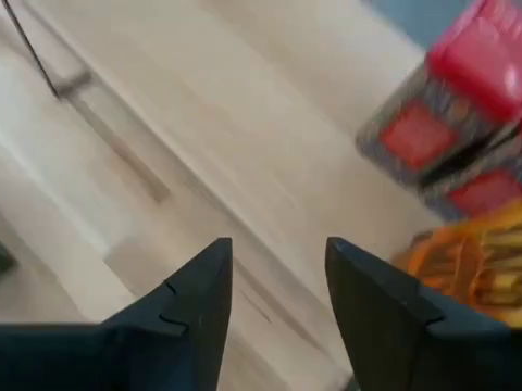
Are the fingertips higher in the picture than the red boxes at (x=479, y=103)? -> Nope.
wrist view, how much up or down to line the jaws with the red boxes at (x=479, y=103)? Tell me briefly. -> Just 39 millimeters up.
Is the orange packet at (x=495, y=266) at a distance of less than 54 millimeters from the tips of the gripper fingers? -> nope
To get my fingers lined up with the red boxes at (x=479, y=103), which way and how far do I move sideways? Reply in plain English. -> 87 millimeters right to line up with the red boxes at (x=479, y=103).
